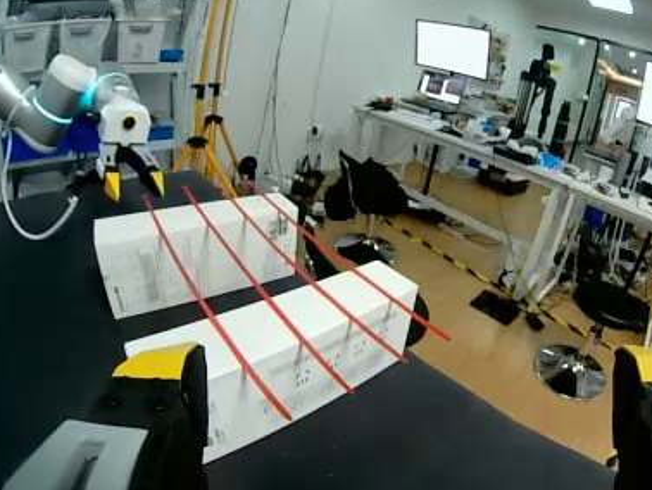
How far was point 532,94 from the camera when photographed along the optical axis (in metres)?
3.153

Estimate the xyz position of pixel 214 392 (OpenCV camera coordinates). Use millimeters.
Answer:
(-86, 109, 246)

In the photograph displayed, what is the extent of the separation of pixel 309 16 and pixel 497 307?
2492 millimetres

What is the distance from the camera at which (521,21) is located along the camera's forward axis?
4.124m

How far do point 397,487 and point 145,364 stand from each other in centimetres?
28.2

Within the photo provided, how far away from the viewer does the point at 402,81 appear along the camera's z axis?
337.3 cm

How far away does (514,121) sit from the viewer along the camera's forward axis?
332.3cm

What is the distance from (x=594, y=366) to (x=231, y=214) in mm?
1727

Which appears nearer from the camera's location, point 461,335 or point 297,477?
point 297,477

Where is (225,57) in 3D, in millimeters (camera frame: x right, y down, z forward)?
(-766, -1246, 2234)

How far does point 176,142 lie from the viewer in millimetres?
1896

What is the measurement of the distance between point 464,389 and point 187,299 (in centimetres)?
36.0

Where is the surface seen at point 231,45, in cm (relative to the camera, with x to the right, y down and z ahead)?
(-73.5, -134.9, 224.1)

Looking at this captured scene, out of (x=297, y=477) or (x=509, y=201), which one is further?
(x=509, y=201)

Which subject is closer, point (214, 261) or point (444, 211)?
point (214, 261)

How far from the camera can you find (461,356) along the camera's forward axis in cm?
146.4

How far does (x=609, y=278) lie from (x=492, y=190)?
1709mm

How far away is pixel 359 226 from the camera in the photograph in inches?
97.87

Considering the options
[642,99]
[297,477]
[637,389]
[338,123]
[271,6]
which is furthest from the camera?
[338,123]

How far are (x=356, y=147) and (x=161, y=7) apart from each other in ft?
6.016

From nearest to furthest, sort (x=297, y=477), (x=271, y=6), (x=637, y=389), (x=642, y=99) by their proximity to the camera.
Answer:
(x=637, y=389)
(x=297, y=477)
(x=642, y=99)
(x=271, y=6)

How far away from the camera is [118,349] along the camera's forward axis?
371 millimetres

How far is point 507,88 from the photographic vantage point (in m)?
4.595
